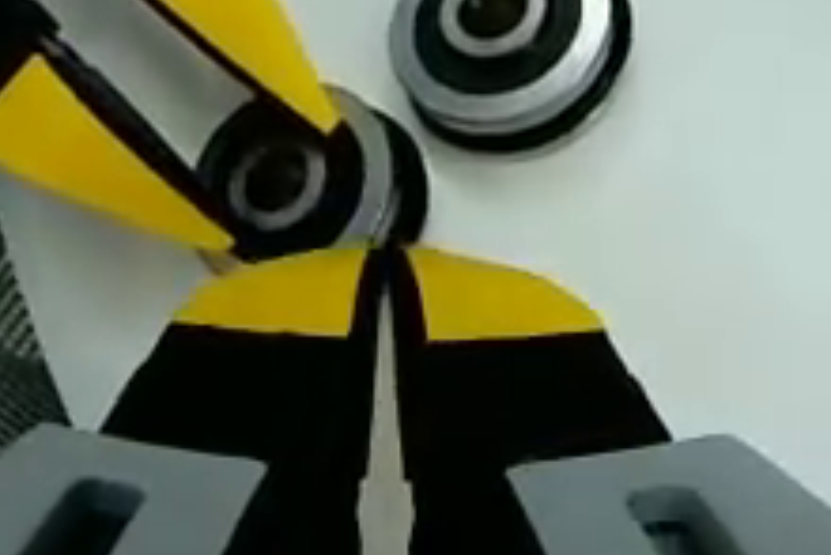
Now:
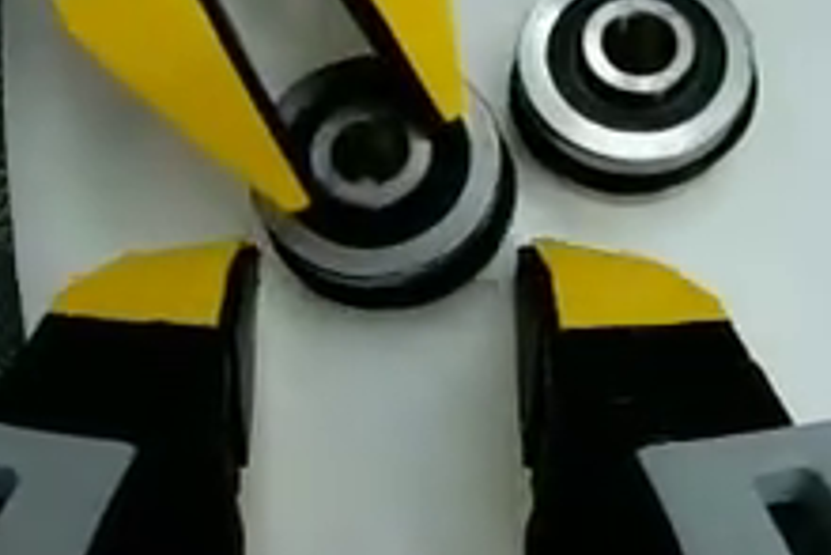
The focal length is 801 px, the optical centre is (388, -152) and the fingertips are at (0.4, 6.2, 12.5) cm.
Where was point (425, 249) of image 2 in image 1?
[346, 249]
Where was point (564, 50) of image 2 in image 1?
[429, 37]
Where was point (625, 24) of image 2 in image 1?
out of view
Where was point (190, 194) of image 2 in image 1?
[163, 265]
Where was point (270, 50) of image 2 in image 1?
[181, 121]
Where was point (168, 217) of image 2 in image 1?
[159, 293]
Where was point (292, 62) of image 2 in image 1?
[203, 124]
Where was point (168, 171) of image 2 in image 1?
[141, 254]
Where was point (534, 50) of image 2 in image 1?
[405, 45]
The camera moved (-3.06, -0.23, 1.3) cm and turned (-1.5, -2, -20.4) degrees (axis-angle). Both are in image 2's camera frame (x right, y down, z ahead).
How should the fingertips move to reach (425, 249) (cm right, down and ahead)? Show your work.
Same point in image 1: (346, 249)
Lens distortion: too large to triangulate
Estimated depth ≈ 11.3 cm
Right of the camera ≈ 0.6 cm
Down from the camera ≈ 6.2 cm
From the fingertips = (right, down, depth) - fingertips = (0.6, 6.2, 11.3) - (0.4, 6.2, 12.5) = (0.2, 0.0, -1.2) cm
Between the fingers? yes
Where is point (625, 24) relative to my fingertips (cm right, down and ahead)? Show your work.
Same point in image 1: out of view, so can't triangulate
Estimated depth ≈ 13.2 cm
Right of the camera ≈ 4.1 cm
Down from the camera ≈ 3.0 cm
From the fingertips = (right, down, depth) - fingertips = (4.1, 3.0, 13.2) - (0.4, 6.2, 12.5) = (3.7, -3.2, 0.7) cm
Between the fingers? no
